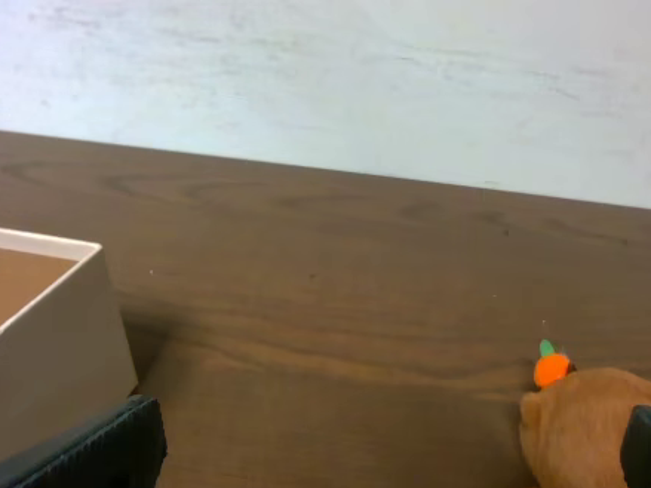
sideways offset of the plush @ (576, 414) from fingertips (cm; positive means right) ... +9
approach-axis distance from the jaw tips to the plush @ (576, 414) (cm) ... 10
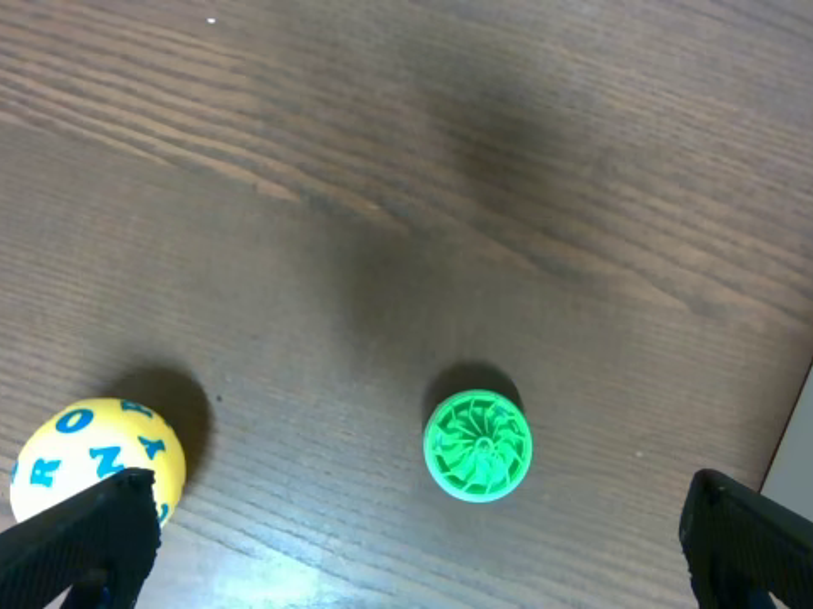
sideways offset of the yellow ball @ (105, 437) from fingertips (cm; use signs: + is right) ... -12
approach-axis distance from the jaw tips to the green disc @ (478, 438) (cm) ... 13
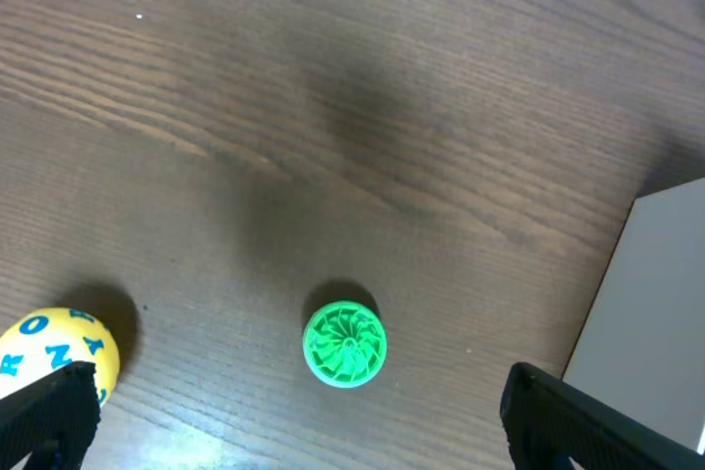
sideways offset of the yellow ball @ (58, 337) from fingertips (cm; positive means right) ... -12
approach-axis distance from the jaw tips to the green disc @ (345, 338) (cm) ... 13
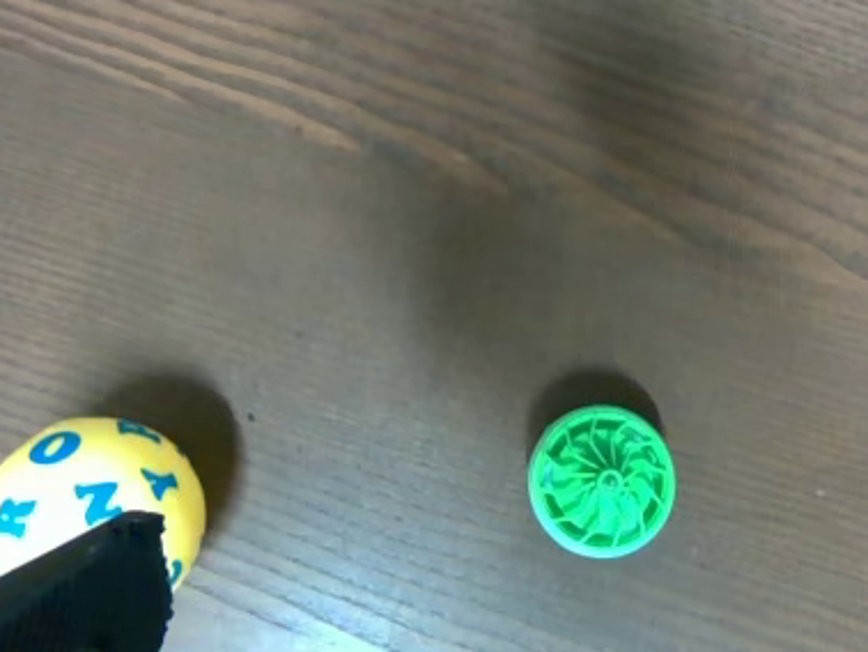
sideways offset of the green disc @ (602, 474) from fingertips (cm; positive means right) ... +3
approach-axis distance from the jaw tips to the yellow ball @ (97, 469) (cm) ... 10
